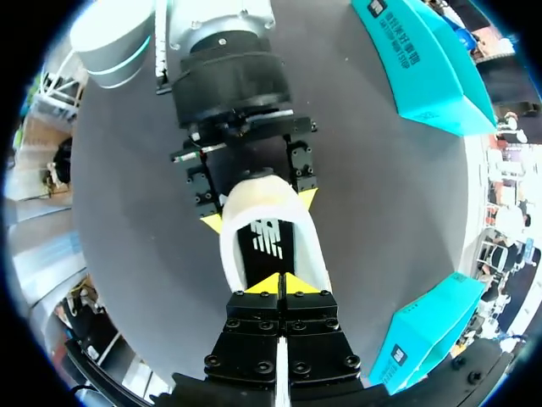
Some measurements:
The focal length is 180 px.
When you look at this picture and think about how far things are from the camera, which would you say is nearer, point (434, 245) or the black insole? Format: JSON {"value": "black insole"}
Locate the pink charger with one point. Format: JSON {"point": null}
